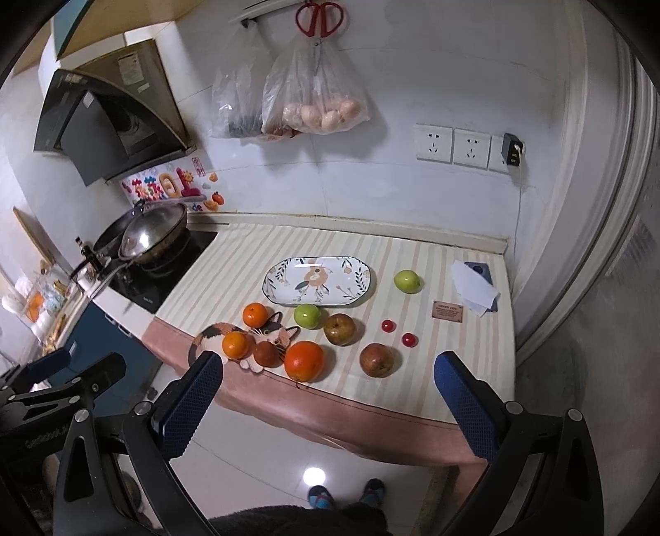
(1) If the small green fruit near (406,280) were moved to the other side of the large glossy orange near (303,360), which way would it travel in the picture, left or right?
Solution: left
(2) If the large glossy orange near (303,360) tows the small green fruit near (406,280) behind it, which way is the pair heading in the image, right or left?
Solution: left
